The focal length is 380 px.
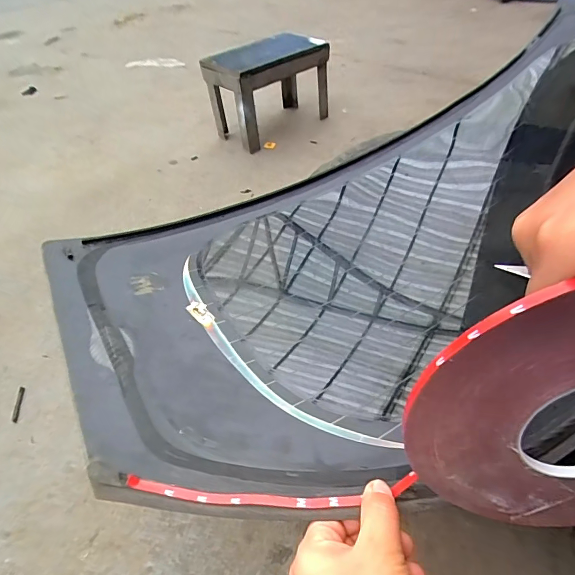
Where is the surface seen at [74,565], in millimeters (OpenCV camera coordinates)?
(-256, 333, 459)

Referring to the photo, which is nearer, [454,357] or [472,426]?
[454,357]

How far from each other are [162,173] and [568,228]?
1.049m

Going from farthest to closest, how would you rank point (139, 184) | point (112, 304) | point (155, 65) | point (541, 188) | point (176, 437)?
point (155, 65) > point (139, 184) > point (541, 188) > point (112, 304) > point (176, 437)

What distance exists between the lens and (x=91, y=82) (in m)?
1.588

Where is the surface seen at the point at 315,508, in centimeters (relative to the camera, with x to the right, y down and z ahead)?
(1.9, 14.7, 25.4)

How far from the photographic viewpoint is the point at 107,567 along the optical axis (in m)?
0.453

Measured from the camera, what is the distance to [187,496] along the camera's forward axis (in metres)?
0.251

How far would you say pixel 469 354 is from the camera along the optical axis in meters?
0.184

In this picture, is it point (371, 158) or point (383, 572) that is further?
point (371, 158)

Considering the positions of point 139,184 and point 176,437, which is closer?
point 176,437

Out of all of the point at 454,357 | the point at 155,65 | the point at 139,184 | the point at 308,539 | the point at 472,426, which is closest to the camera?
the point at 454,357

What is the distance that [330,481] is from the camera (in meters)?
0.269

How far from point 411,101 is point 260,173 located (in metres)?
0.621

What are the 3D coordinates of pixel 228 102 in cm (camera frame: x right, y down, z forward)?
(-18.8, -58.4, 121.1)

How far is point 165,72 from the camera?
1.651 metres

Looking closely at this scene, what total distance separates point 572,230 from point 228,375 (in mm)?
263

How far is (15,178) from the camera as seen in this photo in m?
1.110

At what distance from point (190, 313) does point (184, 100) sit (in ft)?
4.594

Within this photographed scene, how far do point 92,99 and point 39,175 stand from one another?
52.6 cm

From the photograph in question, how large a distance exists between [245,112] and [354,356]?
0.881 metres

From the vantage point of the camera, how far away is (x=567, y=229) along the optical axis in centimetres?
16.2

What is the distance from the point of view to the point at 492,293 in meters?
0.417
